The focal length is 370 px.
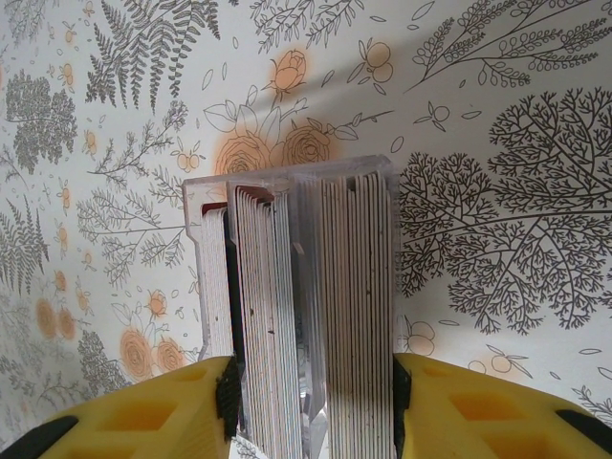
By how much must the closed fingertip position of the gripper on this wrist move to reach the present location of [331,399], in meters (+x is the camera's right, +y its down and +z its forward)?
(0.005, 0.008, 0.001)

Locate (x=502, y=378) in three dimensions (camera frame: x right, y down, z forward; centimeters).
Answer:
(7.3, 5.6, 14.0)

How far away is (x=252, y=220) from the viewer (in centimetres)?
11.1

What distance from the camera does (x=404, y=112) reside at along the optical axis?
149 millimetres

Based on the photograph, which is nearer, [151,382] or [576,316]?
[151,382]

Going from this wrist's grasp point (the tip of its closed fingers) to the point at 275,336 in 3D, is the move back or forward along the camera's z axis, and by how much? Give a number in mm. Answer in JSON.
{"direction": "forward", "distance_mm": 19}

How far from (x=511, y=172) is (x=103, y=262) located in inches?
11.05

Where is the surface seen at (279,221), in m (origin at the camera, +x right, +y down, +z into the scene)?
(-0.008, -0.002, 0.106)

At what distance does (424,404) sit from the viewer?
6.7 cm

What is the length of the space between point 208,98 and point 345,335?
0.538 feet

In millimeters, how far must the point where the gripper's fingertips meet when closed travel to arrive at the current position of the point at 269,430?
39

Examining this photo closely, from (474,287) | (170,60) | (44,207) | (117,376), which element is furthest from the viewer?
(44,207)

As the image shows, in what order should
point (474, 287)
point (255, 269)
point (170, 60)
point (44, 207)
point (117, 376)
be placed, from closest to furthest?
point (255, 269)
point (474, 287)
point (170, 60)
point (117, 376)
point (44, 207)

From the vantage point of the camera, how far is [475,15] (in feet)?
0.431

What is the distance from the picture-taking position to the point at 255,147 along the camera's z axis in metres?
0.192

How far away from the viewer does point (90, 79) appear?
269mm

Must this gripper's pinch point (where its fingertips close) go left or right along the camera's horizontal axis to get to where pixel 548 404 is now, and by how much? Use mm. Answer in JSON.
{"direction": "right", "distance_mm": 40}

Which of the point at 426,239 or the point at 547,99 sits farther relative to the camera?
the point at 426,239

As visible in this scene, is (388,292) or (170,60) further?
(170,60)

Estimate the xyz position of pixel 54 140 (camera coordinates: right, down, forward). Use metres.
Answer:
(-0.211, -0.074, 0.307)

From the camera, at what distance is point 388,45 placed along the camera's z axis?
14.9cm

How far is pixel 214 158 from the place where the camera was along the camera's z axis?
209mm

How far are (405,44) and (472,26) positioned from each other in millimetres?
25

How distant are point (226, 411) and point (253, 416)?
44mm

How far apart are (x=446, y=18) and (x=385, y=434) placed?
140 mm

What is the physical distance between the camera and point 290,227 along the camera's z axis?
0.104 m

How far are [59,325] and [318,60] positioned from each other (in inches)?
13.14
